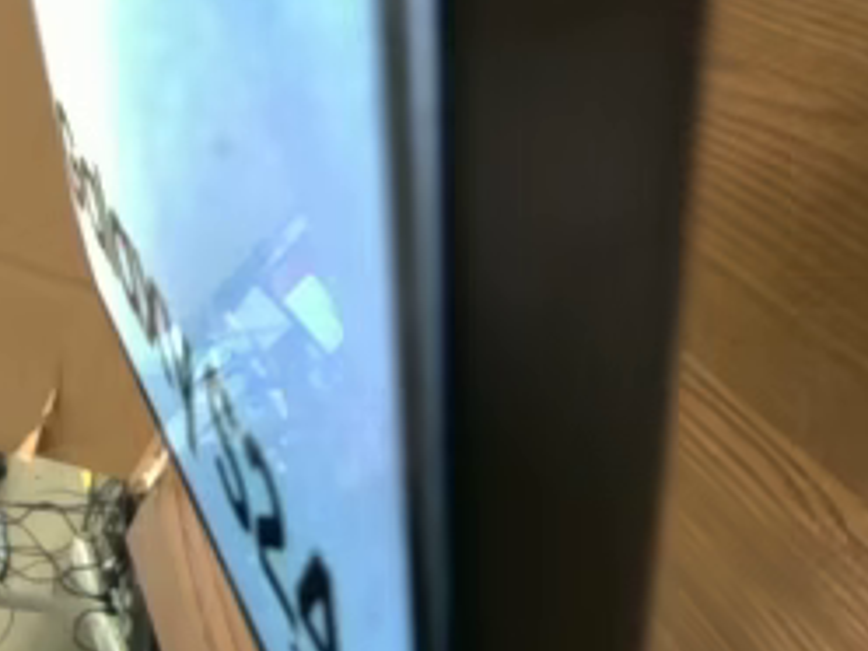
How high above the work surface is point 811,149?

0 millimeters.

